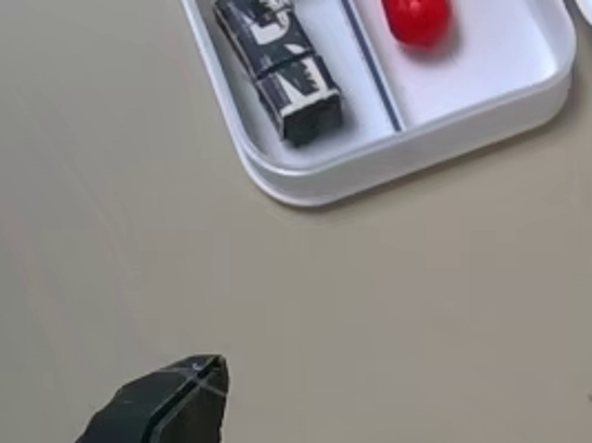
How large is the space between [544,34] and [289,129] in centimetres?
6.7

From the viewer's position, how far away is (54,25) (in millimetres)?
248

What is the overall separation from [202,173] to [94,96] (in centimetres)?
3.8

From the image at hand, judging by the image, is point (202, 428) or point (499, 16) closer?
point (202, 428)

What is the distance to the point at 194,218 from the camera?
0.715ft

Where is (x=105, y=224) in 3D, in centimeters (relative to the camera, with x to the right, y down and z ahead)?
(-4.5, 0.1, 22.1)

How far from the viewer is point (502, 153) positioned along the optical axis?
8.37 inches

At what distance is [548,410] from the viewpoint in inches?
7.24

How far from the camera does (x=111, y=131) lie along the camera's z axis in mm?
232

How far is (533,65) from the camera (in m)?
0.215

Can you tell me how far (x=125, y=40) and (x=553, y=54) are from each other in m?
0.111

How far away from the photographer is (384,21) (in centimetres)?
23.0

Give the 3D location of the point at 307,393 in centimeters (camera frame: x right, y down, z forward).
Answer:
(0.3, 3.9, 19.5)

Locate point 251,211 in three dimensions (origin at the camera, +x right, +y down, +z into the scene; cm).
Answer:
(-1.0, -0.2, 21.6)

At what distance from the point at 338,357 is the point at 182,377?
0.307ft

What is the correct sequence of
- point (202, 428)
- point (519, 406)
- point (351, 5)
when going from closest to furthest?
point (202, 428) < point (519, 406) < point (351, 5)

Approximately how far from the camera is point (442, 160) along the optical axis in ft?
0.702

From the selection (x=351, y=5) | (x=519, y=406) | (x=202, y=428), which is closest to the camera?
(x=202, y=428)

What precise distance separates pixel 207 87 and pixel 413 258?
0.233 ft

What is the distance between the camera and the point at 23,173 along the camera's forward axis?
0.231 metres

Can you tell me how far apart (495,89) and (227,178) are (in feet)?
0.227

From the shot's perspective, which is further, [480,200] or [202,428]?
[480,200]
